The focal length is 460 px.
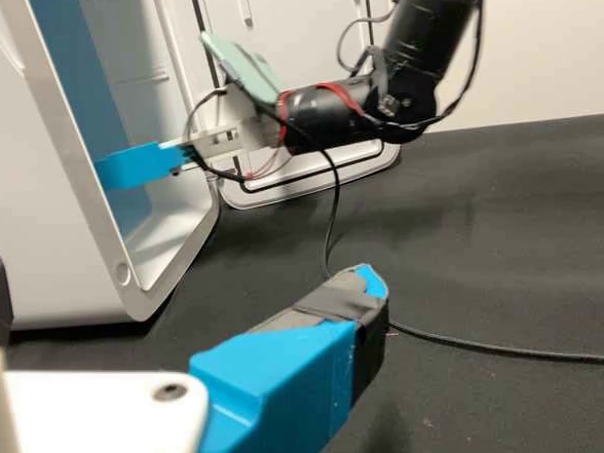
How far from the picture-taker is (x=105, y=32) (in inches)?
19.77

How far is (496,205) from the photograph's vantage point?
1.555ft

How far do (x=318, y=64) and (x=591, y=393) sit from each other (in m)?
0.453

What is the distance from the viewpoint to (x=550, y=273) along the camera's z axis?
1.153ft

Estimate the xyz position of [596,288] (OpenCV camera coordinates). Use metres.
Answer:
(0.205, 0.043, 0.326)

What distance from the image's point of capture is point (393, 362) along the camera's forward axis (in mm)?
299

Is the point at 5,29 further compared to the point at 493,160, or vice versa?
the point at 493,160

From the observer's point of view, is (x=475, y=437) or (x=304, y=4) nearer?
(x=475, y=437)

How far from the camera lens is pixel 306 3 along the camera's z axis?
0.540 meters

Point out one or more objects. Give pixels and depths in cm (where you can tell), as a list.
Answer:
- black cable [462,343]
- incubator [33,232]: 33.6 cm

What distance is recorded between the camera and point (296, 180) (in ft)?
2.005

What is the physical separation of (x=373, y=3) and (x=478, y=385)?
43.8cm

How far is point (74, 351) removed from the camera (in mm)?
385

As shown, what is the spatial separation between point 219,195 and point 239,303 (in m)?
0.242

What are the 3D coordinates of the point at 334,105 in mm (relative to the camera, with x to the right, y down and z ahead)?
(27, -103, 391)

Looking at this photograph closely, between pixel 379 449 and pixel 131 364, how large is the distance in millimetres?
206

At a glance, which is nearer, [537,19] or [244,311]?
[244,311]

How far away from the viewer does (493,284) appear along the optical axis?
0.354m
